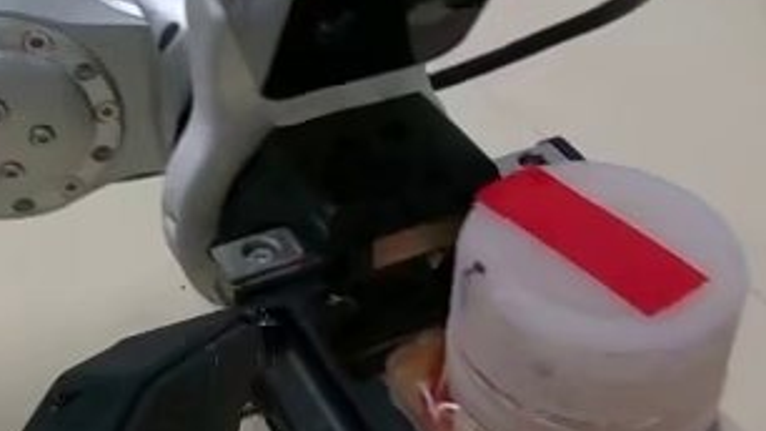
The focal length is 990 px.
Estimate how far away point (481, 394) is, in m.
0.14
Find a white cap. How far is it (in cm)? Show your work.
Pixel: (582, 384)
Edges: (454, 299), (732, 342)
Size in the image = sqrt((732 - 454)^2 + (342 - 299)^2) = 281 px
Physical size ≈ 3.8 cm
Depth = focal length * physical size / size in the image = 990 * 3.8 / 281 = 13.4 cm
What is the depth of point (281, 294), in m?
0.17
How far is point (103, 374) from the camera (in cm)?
7.8
